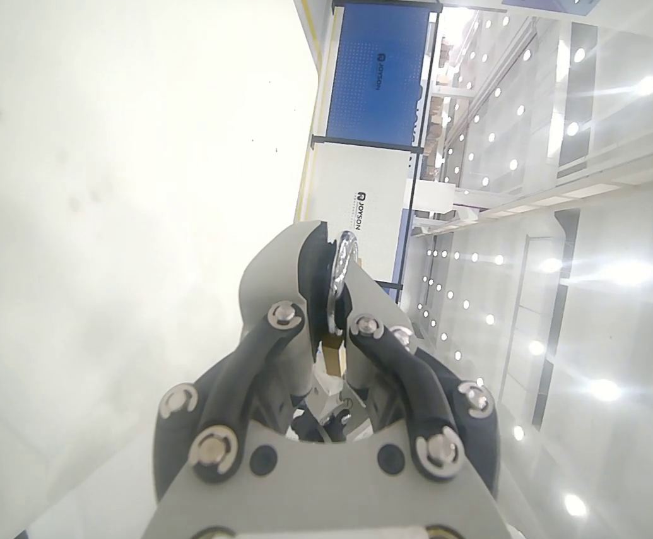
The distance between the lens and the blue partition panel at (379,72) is 3.1 m.
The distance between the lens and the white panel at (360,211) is 3.3 m.
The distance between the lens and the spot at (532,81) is 4.5 m.
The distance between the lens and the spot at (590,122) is 3.5 m.
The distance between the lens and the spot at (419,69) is 3.0 m.
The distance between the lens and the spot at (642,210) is 3.1 m.
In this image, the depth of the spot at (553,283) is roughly 4.2 m.
